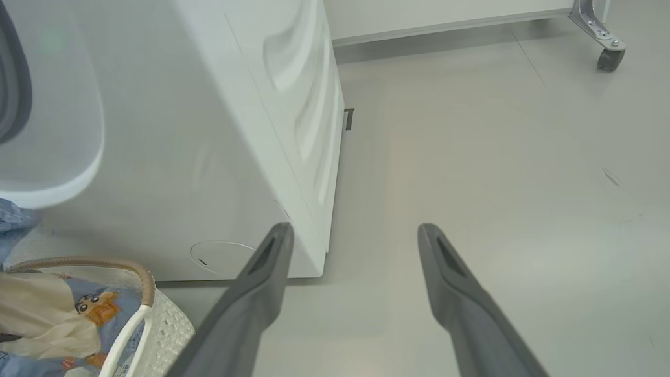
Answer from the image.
between pixel column 617, row 109 and pixel column 323, row 350 which is further from camera Pixel column 617, row 109, it's more distant.
What's the camera depth reading for pixel column 217, row 111? It's roughly 25.6 cm from the lens.
Depth of pixel column 406, row 192 from the viewer? 59.7 cm, roughly.
Checking: how far is pixel column 225, row 145 from my camera right now? Around 28.0 cm.
How much is the distance from pixel column 217, row 111 to pixel column 71, row 56? roughly 11.5 cm
What is the depth value of pixel column 71, row 56? It's 24.9 cm away.
